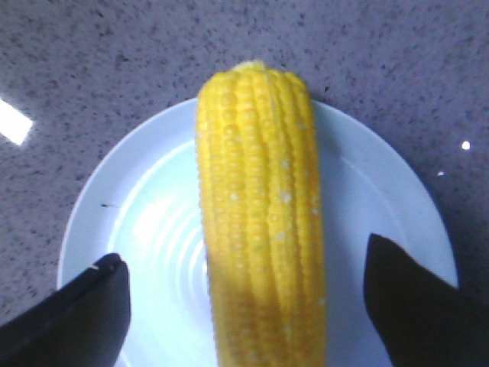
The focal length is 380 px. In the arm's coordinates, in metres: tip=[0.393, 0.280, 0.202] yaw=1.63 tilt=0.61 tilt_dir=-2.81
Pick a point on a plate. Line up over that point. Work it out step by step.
Plate: at (137, 215)
Where the gripper would land: (264, 275)
Error right in the picture ≈ -0.074 m
Error up in the picture ≈ 0.030 m
Picture right, in the arm's axes = (cos(yaw), sin(yaw)) = (cos(1.63), sin(1.63)) = (-0.059, 0.998)
Picture up, in the arm's axes = (-sin(yaw), cos(yaw)) = (-0.998, -0.059)
Move = error right × picture right + error up × picture up = -0.074 × (-0.059, 0.998) + 0.030 × (-0.998, -0.059) = (-0.026, -0.076) m
New position = tip + move = (0.393, 0.280) + (-0.026, -0.076) = (0.367, 0.204) m
Distance to move = √((-0.026)² + (-0.076)²) = 0.080 m
Already lined up (within 0.02 m)? 0.080 ≥ 0.02, so no
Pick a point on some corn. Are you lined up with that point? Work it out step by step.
Corn: at (260, 215)
Where the gripper would land: (264, 275)
Error right in the picture ≈ 0.000 m
Error up in the picture ≈ 0.022 m
Picture right, in the arm's axes = (cos(yaw), sin(yaw)) = (cos(1.63), sin(1.63)) = (-0.059, 0.998)
Picture up, in the arm's axes = (-sin(yaw), cos(yaw)) = (-0.998, -0.059)
Move = error right × picture right + error up × picture up = 0.000 × (-0.059, 0.998) + 0.022 × (-0.998, -0.059) = (-0.022, -0.001) m
New position = tip + move = (0.393, 0.280) + (-0.022, -0.001) = (0.371, 0.279) m
Distance to move = √((-0.022)² + (-0.001)²) = 0.022 m
Lined up (within 0.02 m)? 0.022 ≥ 0.02, so no
